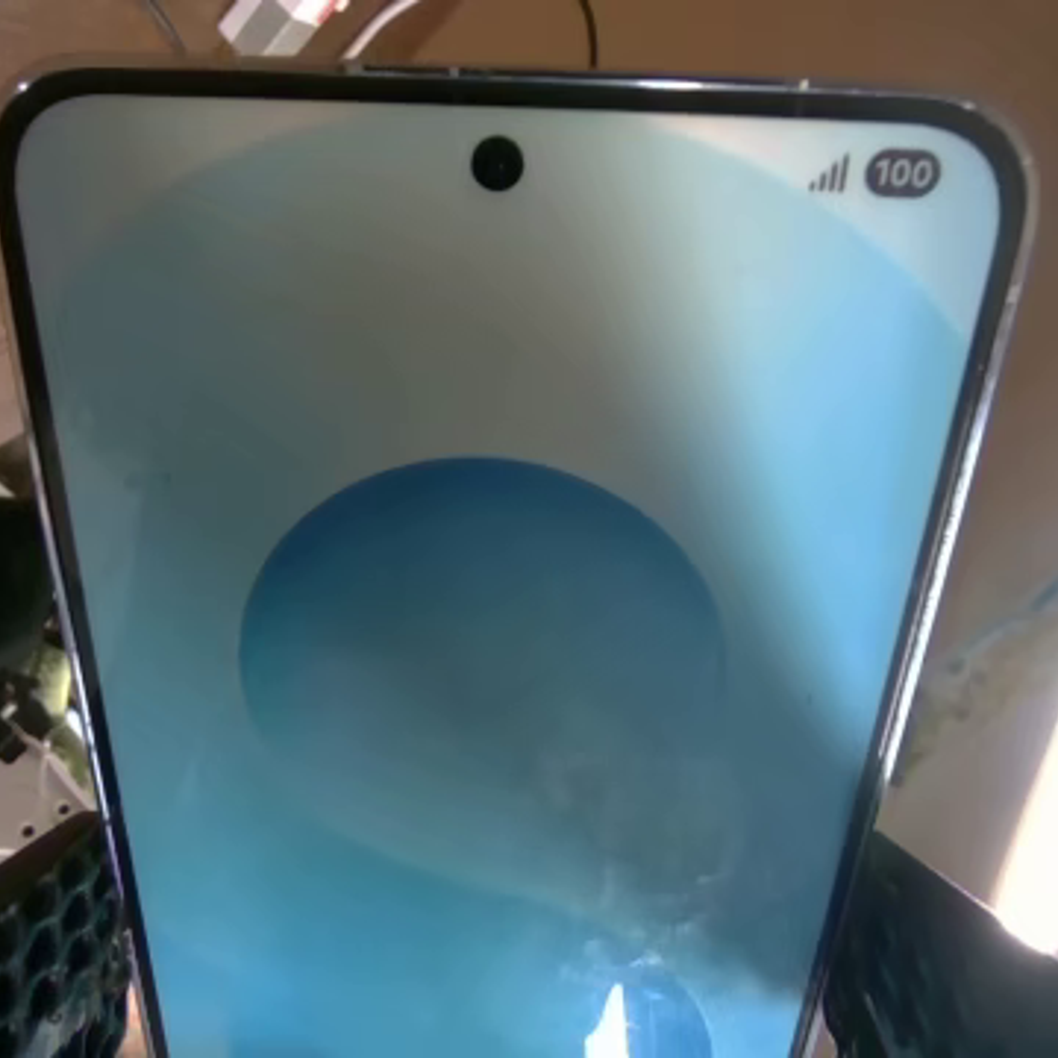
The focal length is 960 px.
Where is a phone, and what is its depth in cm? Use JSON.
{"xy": [509, 351], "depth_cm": 7.0}
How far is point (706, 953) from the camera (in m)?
0.09
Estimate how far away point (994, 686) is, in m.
2.77
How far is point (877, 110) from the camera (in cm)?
6.3
